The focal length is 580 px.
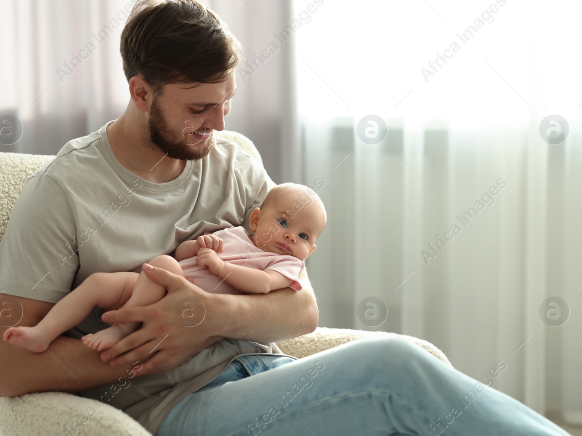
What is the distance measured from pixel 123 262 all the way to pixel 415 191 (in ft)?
4.24

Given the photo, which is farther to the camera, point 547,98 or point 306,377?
point 547,98

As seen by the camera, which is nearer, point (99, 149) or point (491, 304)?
point (99, 149)

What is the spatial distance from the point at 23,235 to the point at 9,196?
7.2 inches

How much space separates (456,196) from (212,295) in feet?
4.15

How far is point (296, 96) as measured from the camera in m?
2.21

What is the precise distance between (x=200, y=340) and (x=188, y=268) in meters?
0.15

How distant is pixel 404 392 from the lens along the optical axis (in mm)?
950

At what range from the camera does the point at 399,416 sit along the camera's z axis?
95 cm

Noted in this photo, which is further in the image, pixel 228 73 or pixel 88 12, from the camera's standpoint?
pixel 88 12

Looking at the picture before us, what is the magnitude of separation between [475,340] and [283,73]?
1.22 m

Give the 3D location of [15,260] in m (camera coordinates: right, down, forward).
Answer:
(-0.49, 0.08, 1.02)

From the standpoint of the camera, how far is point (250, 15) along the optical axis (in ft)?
7.37

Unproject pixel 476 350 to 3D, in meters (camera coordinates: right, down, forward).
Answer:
(0.67, 0.48, 2.11)

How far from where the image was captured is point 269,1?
2.22m

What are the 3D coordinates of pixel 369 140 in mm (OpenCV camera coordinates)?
(290, -288, 2161)

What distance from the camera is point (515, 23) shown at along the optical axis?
195 cm

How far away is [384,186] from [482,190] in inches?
13.7

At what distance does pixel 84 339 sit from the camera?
1025 mm

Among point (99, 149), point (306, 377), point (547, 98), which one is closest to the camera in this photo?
point (306, 377)

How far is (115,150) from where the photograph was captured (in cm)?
121

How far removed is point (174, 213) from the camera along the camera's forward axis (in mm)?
1237

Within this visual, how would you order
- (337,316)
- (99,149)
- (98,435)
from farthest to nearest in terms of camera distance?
(337,316) → (99,149) → (98,435)
